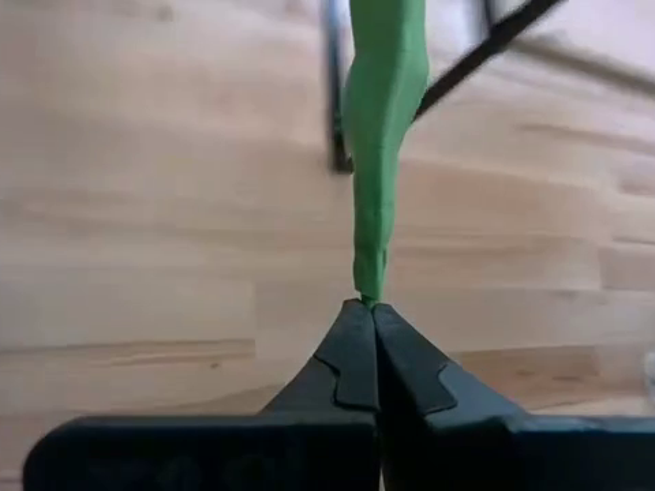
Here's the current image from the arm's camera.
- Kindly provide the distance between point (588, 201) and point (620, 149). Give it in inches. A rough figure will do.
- Around 3 inches, point to point.
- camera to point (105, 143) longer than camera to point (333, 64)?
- No
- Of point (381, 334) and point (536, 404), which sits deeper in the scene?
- point (536, 404)
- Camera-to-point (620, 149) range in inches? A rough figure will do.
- Around 17 inches.
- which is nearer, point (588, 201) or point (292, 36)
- I'd say point (292, 36).
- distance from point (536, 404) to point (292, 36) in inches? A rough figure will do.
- Just about 13 inches.
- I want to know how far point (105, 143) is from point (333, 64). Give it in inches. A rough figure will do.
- I get 6 inches.
